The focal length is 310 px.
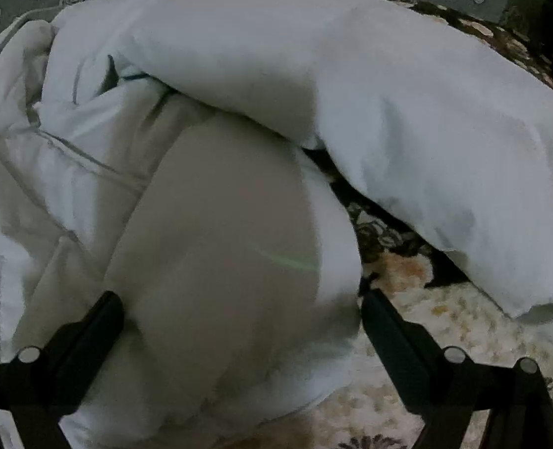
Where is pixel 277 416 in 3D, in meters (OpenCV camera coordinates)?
(0.003, 0.076, 0.104)

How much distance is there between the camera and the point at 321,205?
130 millimetres

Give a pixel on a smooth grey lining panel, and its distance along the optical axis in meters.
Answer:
[230, 235], 0.115 meters

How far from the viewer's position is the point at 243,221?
0.391 feet

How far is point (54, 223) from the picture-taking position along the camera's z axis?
5.24 inches

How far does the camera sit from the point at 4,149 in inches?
5.19

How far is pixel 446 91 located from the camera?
0.397 ft

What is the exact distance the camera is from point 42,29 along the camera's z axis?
0.174 meters

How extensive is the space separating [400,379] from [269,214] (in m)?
0.079

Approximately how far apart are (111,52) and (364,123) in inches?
6.85

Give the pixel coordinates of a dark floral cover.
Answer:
(537,47)

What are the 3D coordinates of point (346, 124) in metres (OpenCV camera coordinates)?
(0.029, -0.040, 0.119)

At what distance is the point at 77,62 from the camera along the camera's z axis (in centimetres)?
16.9

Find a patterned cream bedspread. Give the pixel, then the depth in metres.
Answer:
(453,334), 0.136 metres

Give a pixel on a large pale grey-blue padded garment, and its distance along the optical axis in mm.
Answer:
[52,196], 143 mm

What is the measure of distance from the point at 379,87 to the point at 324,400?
5.59 inches

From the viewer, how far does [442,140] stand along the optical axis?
0.110 metres

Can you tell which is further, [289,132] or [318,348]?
[289,132]

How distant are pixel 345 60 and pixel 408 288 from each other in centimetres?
12.0

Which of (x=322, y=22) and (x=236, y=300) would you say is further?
(x=322, y=22)
